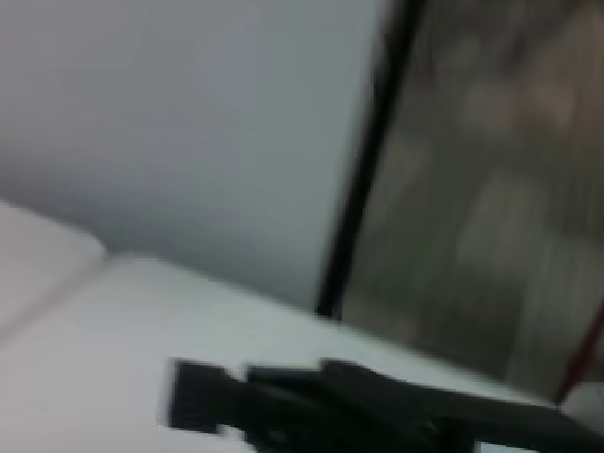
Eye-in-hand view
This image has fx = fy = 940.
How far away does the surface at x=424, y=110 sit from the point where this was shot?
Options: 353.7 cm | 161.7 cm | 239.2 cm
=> 353.7 cm
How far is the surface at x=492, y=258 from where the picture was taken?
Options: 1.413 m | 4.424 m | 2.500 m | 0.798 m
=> 2.500 m
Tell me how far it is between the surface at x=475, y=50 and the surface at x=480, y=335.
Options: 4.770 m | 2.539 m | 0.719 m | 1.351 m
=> 2.539 m
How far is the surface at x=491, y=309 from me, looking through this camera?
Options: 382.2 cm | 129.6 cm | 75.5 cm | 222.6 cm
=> 222.6 cm
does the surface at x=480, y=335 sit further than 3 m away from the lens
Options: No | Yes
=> No
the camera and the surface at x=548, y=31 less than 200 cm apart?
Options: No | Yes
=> No
